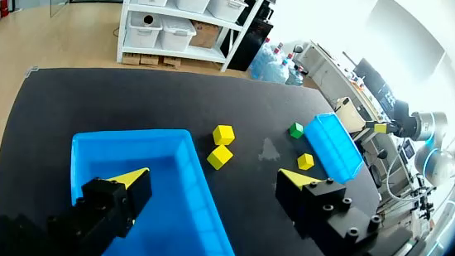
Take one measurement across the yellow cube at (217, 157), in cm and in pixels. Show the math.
Physical span ≈ 3.9 cm
Edges: (211, 164), (226, 149)
Span in the image = √((226 − 211)² + (164 − 149)²) = 21 px
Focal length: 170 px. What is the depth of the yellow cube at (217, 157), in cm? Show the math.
Distance = focal length × physical span / span in the image = 170 × 3.9 / 21 = 31.6 cm
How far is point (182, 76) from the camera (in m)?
0.444
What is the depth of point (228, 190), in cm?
28.6
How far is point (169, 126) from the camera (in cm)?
33.0
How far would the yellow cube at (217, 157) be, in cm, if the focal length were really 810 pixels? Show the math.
Distance = focal length × physical span / span in the image = 810 × 3.9 / 21 = 150.4 cm
